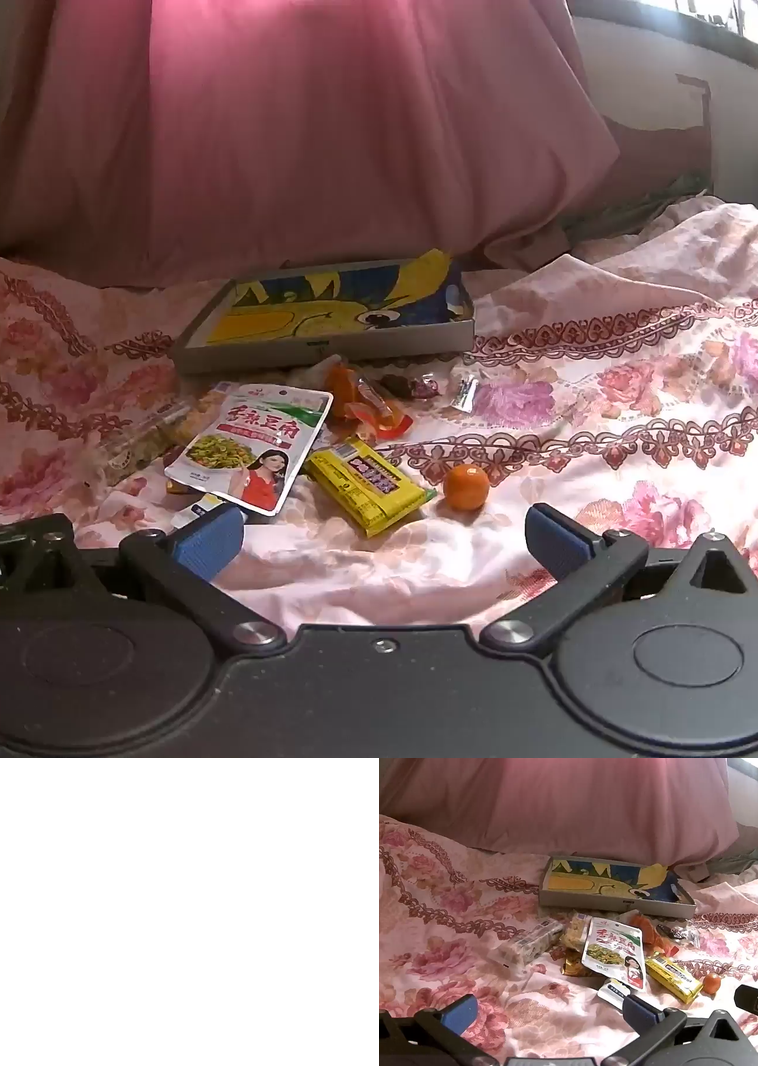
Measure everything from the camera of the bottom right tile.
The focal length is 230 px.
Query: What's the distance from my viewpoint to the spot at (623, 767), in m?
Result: It's about 0.663 metres away.
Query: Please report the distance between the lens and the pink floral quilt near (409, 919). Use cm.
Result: Roughly 40.5 centimetres from the viewpoint.
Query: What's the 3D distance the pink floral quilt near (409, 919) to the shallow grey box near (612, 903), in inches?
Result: They're about 17.1 inches apart.
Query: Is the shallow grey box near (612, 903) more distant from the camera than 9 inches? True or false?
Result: True.
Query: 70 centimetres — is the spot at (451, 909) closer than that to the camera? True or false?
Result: True.
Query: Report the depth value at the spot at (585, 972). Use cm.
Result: Around 32.6 centimetres.
